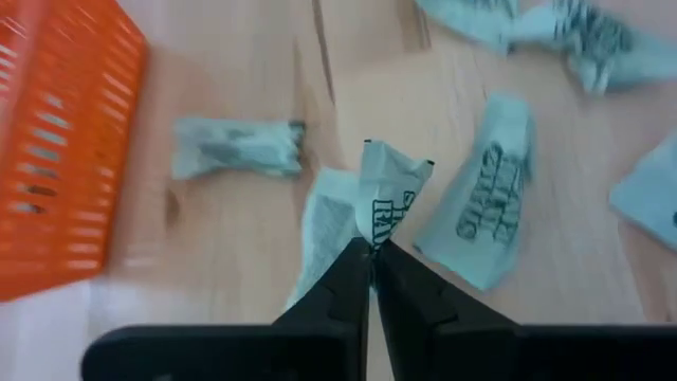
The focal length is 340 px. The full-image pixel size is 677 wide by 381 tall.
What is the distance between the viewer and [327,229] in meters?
0.13

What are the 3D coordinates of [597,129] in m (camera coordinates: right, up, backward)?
(0.088, 0.022, -0.117)

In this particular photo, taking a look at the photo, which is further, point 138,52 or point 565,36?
point 138,52

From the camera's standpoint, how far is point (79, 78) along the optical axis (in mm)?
139

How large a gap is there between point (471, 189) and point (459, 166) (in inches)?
0.54

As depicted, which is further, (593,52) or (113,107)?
(113,107)

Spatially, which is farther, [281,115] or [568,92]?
[281,115]

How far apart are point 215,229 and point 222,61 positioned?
0.266 feet

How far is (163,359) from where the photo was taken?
0.04 m

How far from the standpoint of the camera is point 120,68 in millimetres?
161

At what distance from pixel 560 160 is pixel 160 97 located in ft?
0.59

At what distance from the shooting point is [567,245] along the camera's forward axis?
113 millimetres

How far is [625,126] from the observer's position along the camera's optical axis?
0.12m

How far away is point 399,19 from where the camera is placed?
0.474ft

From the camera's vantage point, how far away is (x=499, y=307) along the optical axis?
0.376ft

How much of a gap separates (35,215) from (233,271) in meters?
0.07

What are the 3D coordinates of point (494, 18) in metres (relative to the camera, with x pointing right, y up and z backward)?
(0.057, 0.066, -0.127)
